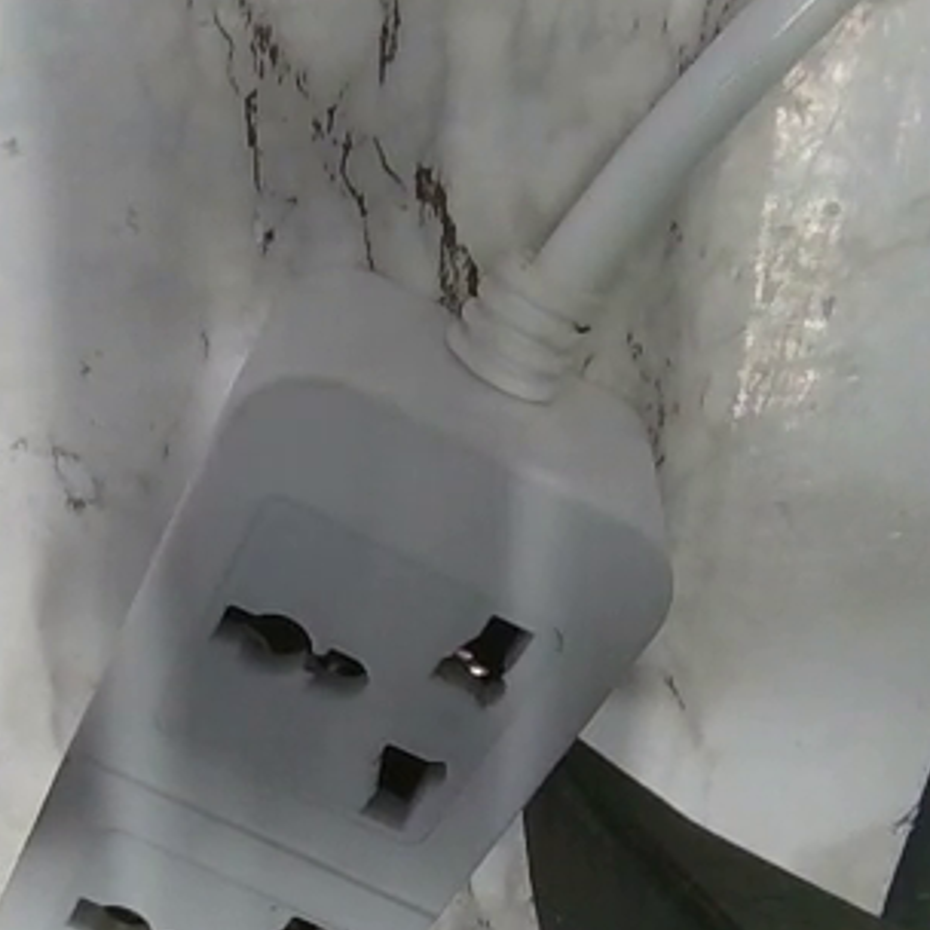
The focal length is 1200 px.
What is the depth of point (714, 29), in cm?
11.9
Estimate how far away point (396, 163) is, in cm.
13.0
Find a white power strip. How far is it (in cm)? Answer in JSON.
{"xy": [408, 576], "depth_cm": 11.5}
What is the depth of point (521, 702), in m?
0.120
